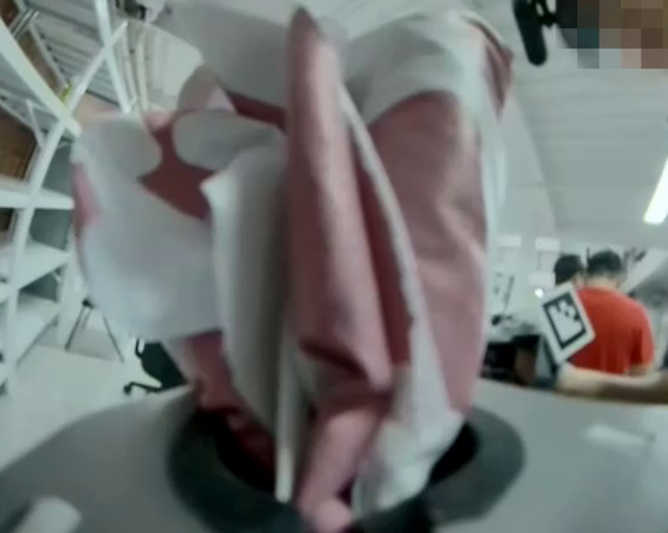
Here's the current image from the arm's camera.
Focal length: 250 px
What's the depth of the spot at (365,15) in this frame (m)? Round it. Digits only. 1.2
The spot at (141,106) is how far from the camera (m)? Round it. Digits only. 2.6
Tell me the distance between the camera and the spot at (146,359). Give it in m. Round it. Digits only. 1.0
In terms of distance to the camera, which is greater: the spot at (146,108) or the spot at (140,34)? spot at (146,108)
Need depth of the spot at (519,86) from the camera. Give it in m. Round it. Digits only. 1.3
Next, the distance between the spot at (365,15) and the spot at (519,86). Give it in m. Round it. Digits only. 1.2
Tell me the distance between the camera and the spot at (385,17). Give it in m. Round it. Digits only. 1.2
